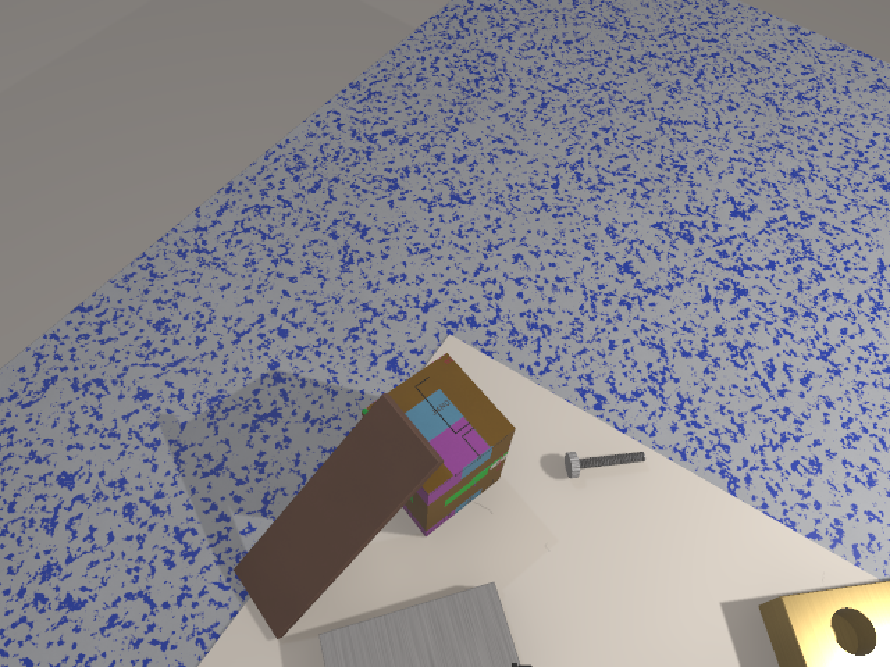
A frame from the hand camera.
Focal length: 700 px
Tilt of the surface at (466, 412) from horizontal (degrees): 0
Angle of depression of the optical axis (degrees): 59
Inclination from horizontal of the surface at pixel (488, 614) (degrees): 0
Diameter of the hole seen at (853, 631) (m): 0.022
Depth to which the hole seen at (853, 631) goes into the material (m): 0.016
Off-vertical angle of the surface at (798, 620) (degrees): 89
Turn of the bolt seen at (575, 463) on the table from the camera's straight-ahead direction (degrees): 78
